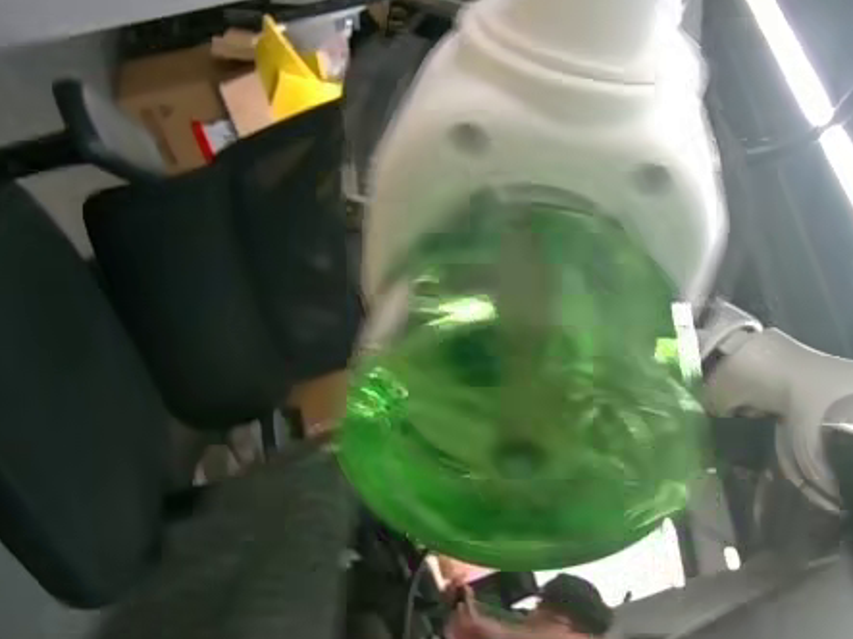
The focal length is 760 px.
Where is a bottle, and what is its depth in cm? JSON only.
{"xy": [520, 434], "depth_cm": 9.4}
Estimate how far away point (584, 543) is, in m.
0.096
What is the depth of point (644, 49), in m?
0.097
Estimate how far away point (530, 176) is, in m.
0.105
